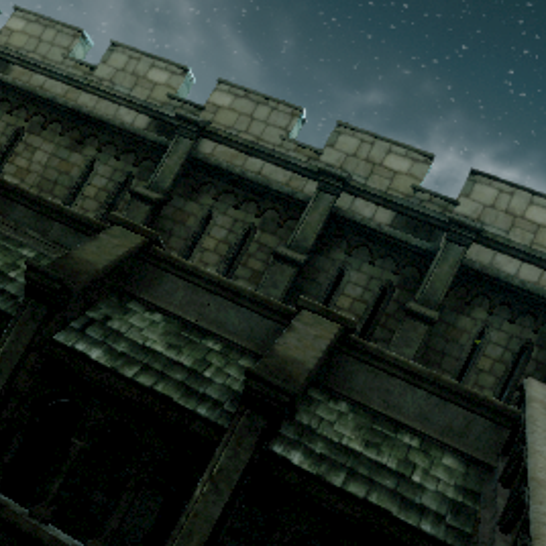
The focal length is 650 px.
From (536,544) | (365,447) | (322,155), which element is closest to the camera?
(536,544)

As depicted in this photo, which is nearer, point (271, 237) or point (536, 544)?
point (536, 544)

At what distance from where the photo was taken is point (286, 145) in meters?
15.2

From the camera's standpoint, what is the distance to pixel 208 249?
47.8 ft

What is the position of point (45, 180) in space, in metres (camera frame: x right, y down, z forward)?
(-5.50, -2.18, 15.47)

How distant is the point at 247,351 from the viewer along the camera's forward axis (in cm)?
1013

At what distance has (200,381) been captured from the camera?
9.22 meters

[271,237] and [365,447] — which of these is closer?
[365,447]

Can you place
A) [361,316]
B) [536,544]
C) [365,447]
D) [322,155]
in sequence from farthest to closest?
[322,155] > [361,316] > [365,447] > [536,544]

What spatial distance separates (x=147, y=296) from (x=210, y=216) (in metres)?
4.78

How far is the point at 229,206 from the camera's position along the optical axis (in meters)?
15.0

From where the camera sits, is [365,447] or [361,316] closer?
[365,447]

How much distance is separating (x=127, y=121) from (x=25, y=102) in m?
2.87

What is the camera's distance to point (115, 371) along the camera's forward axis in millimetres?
9265

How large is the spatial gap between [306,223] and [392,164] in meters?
2.24

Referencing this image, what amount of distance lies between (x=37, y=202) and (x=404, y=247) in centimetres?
745

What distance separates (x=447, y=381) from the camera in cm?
990

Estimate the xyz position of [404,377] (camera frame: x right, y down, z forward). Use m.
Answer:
(1.90, 1.62, 9.99)

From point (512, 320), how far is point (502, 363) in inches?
34.6

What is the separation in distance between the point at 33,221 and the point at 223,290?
12.3ft

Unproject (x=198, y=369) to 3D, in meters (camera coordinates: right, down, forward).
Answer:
(-1.13, 1.45, 9.45)

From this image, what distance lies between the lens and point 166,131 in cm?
1555

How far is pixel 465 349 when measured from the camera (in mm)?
13502
